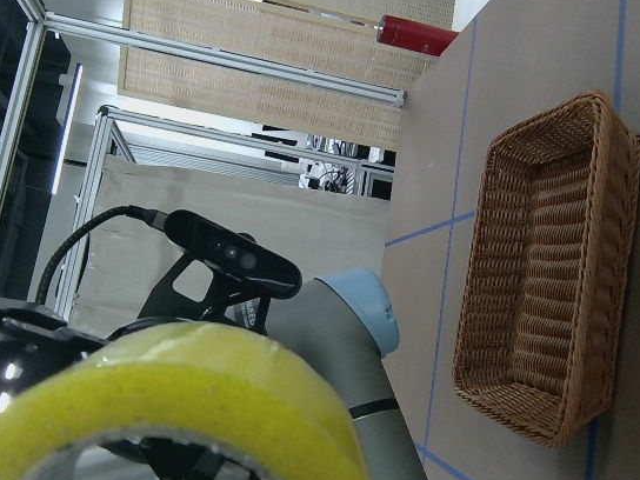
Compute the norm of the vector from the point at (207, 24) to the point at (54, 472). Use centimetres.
Approx. 169.4 cm.
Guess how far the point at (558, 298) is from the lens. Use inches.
Approx. 23.4 in.
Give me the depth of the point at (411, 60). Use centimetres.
Approx. 172.5 cm.
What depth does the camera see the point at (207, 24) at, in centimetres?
Approx. 162.4 cm.
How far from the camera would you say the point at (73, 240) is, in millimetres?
Approx. 329 mm.
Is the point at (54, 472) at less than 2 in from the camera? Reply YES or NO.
NO.
